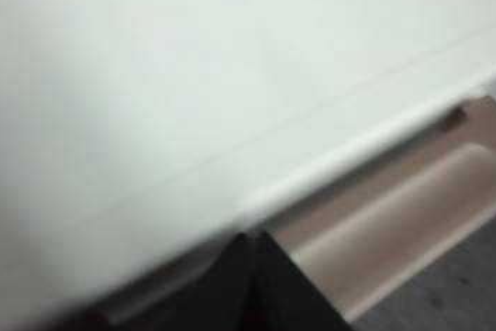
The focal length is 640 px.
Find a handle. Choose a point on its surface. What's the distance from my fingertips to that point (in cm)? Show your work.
Where the fingertips would meet: at (259, 250), depth: about 12.3 cm
Handle: at (426, 195), depth: about 15.2 cm
Ahead = object depth - fingertip depth = 15.2 - 12.3 = 2.9 cm
Right of the fingertips: about 4.0 cm
Down from the fingertips: about -0.6 cm
Total distance = sqrt(ahead^2 + right^2 + down^2) = sqrt(2.9^2 + 4.0^2 + (-0.6)^2) = 5.0 cm
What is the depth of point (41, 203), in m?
0.12
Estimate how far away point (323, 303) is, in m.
0.09
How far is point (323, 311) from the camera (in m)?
0.09
